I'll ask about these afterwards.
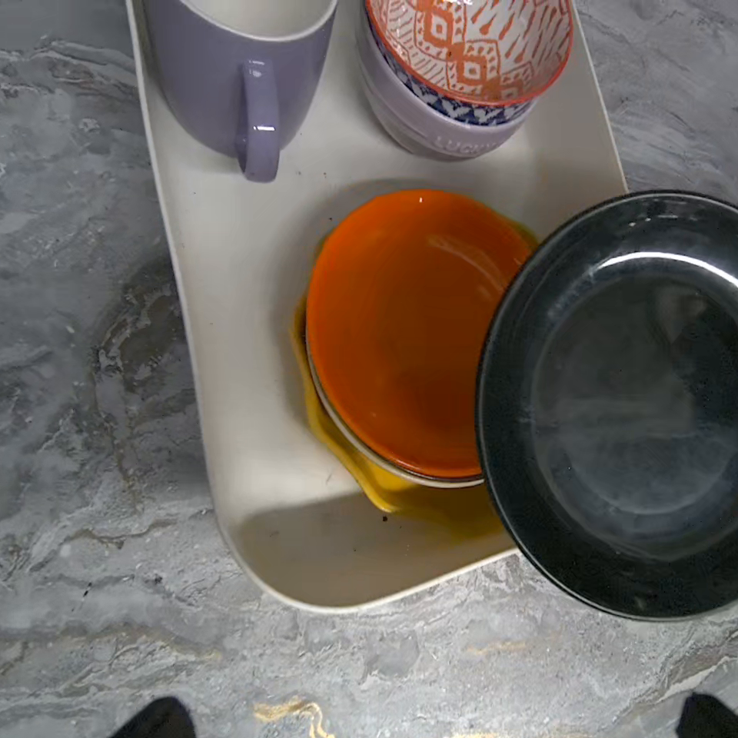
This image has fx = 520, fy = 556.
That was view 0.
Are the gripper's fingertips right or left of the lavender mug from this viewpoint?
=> Right.
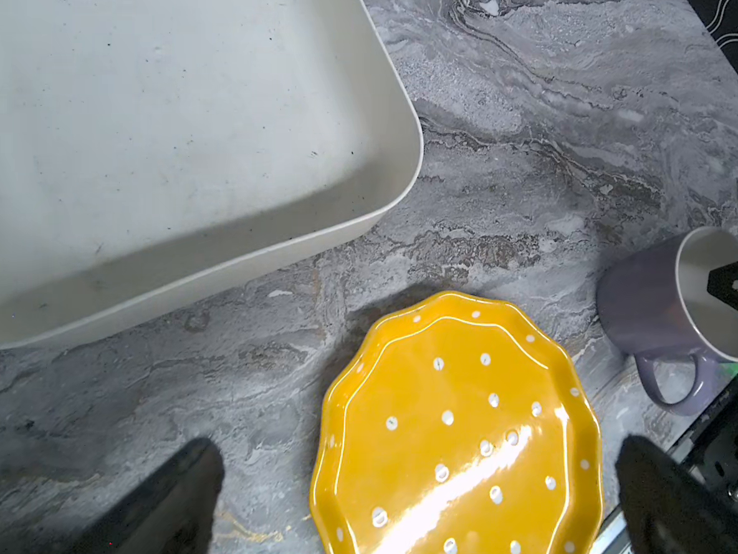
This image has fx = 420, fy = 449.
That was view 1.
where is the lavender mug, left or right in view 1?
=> Right.
